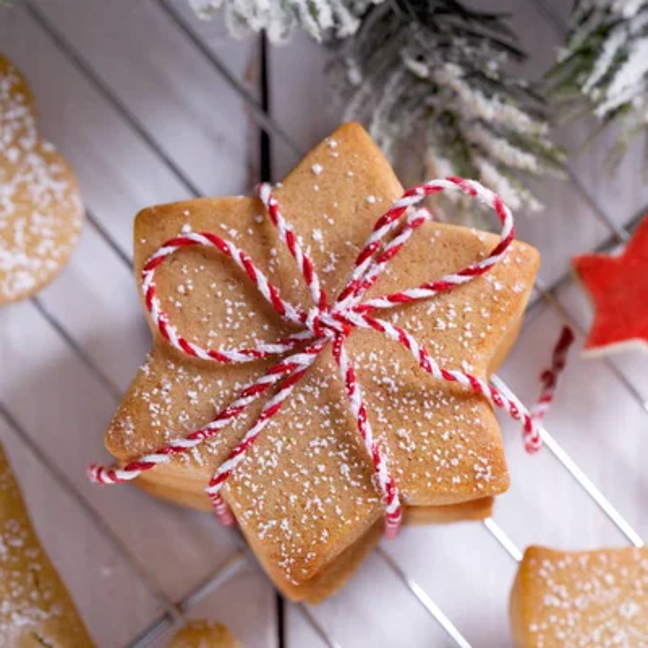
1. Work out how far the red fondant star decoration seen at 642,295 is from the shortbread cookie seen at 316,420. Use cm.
6.2 cm
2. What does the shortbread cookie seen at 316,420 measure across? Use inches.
2.8 in
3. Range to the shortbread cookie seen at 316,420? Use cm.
25.5 cm
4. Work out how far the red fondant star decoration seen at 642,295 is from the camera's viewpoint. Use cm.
28.0 cm
